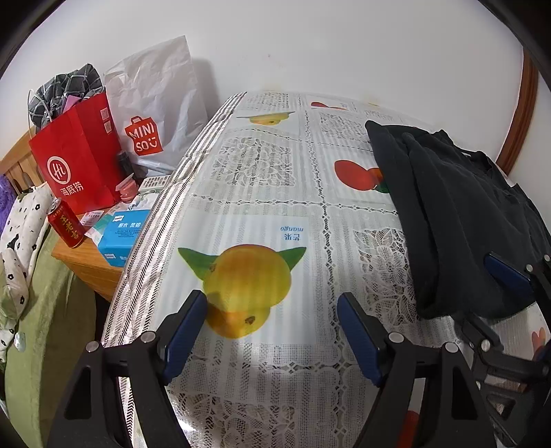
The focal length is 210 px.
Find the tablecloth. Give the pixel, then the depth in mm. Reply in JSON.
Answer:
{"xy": [262, 172], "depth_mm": 204}

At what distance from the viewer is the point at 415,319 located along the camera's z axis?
115 millimetres

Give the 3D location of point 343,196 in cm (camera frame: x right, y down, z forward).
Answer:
(6.7, -4.0, 18.7)

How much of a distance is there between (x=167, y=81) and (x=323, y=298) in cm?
48.5

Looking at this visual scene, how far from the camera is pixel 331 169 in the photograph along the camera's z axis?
0.214 metres

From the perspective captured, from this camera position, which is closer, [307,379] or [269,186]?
[307,379]

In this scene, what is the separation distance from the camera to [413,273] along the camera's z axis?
0.445 feet

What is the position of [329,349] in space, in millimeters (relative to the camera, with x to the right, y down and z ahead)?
(33, 63, 107)

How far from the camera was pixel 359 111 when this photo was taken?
36.7 cm

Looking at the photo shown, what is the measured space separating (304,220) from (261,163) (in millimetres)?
88

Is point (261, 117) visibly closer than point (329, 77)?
Yes

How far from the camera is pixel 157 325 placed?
0.361ft

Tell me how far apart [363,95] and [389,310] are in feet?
1.724

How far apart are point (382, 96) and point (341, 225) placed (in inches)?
19.17

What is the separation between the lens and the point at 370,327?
81 mm

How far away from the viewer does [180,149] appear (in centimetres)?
43.0

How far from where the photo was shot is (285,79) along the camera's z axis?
15.84 inches

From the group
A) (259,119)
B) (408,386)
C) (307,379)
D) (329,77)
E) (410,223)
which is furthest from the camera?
(329,77)
